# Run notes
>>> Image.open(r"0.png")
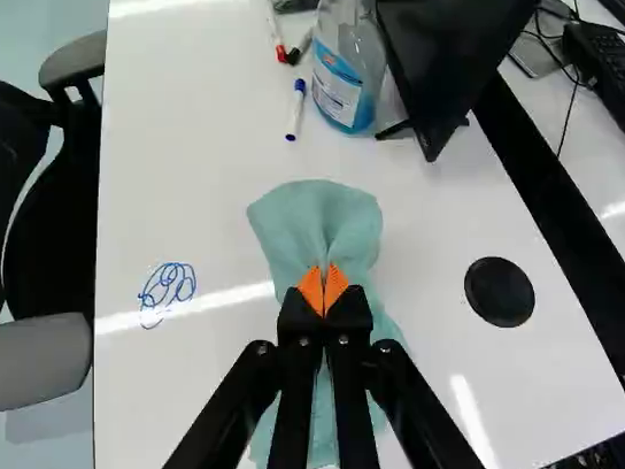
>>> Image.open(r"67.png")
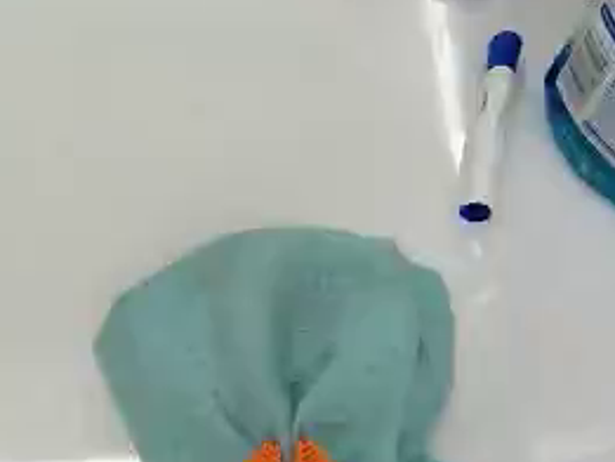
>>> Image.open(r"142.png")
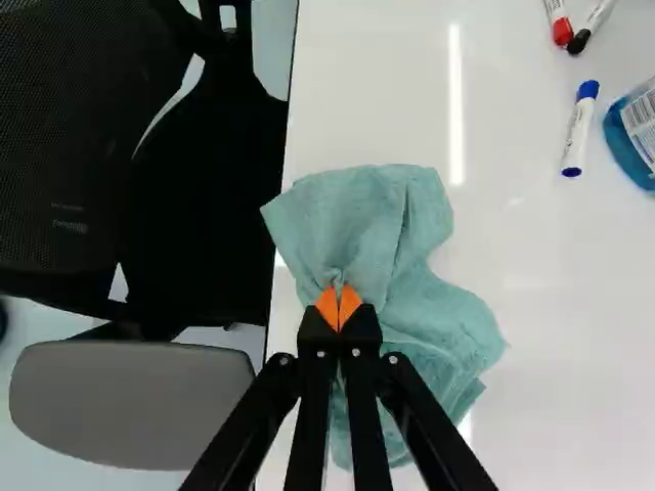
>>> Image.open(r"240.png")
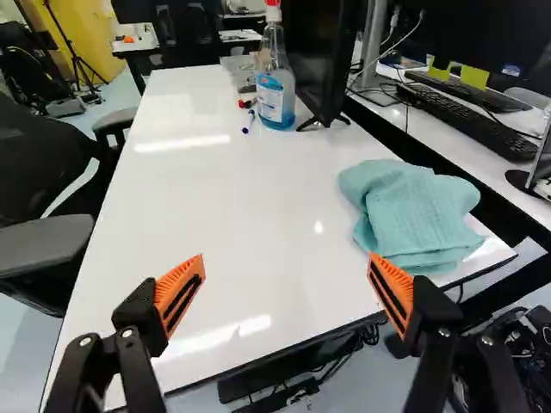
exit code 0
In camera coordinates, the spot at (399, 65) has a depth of 38 in.
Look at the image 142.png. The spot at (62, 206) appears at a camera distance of 12 in.
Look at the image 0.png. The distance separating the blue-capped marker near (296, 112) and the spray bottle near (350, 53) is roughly 5 in.
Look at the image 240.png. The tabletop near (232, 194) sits 15 in from the camera.
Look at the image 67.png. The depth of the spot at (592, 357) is 11 in.
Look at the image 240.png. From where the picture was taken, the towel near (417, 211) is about 11 in away.
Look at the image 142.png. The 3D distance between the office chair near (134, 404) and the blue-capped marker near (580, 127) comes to 20 in.
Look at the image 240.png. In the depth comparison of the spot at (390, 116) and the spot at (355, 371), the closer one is the spot at (390, 116).
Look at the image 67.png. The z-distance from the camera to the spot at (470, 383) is 10 in.
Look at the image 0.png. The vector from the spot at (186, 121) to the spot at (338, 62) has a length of 10 in.
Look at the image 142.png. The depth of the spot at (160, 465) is 8 in.
